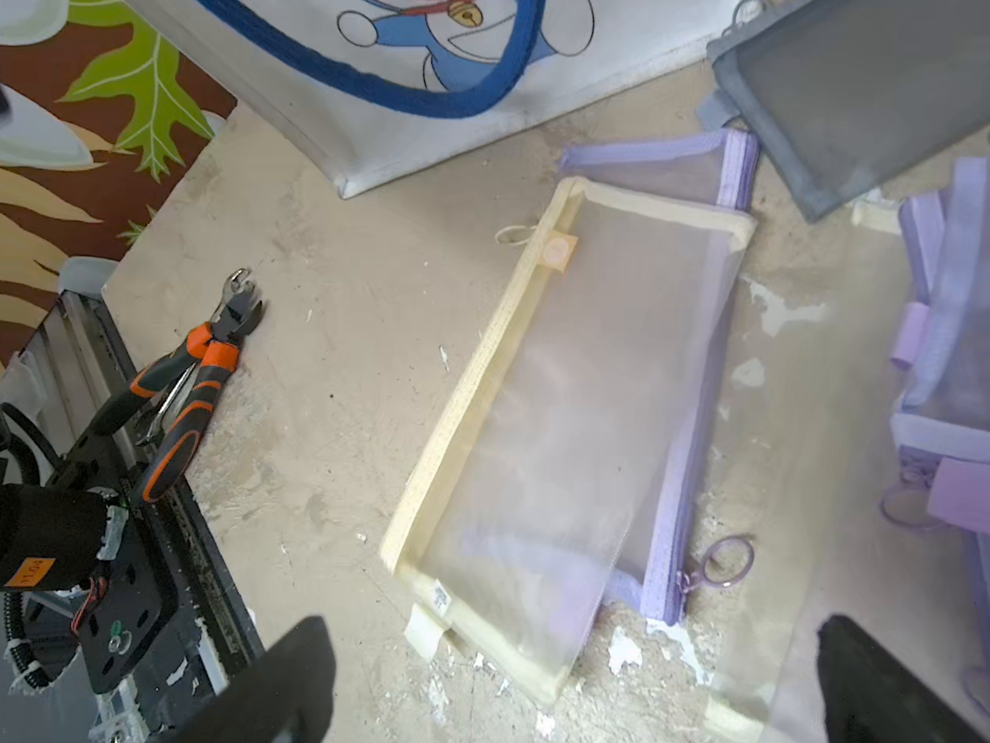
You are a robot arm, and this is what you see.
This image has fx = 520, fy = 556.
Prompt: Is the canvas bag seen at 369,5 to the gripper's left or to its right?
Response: Left.

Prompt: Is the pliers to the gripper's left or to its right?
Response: Left.

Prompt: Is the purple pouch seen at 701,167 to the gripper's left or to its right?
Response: Right.

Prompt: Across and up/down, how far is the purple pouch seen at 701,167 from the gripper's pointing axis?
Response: 70 mm right, 42 mm up.

